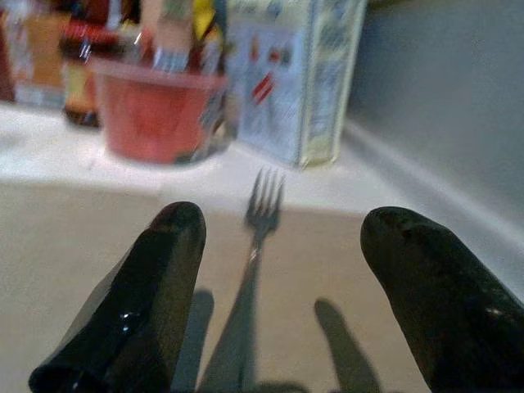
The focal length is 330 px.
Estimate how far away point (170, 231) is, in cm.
8.0
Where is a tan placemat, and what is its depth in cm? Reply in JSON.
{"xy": [66, 235], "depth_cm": 18.8}
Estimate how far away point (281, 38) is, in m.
0.330
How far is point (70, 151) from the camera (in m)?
0.313
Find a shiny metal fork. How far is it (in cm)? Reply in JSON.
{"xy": [263, 214], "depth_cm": 25.2}
